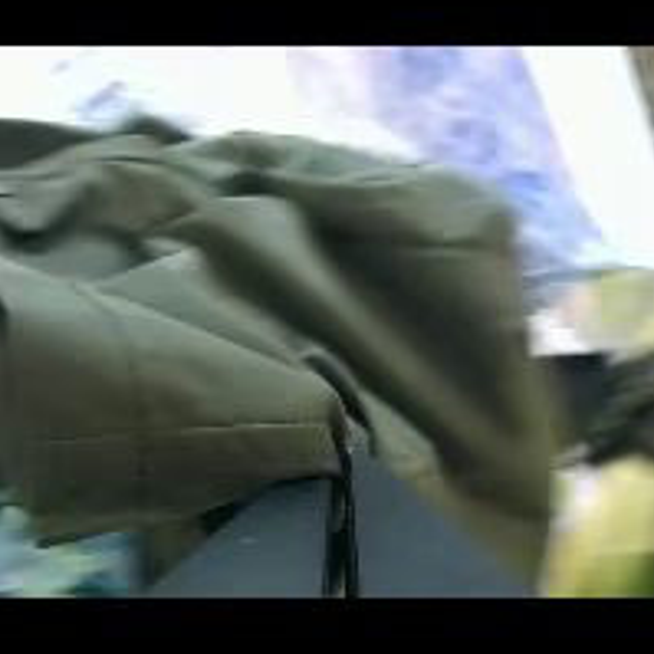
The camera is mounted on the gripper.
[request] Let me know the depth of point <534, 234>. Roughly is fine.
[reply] ~73 cm.
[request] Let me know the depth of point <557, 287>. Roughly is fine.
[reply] ~72 cm.
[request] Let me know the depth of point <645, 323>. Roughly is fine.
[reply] ~76 cm.
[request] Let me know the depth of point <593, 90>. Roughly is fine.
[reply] ~88 cm.
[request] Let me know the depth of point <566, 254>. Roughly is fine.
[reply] ~75 cm.
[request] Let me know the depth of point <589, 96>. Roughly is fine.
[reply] ~88 cm.
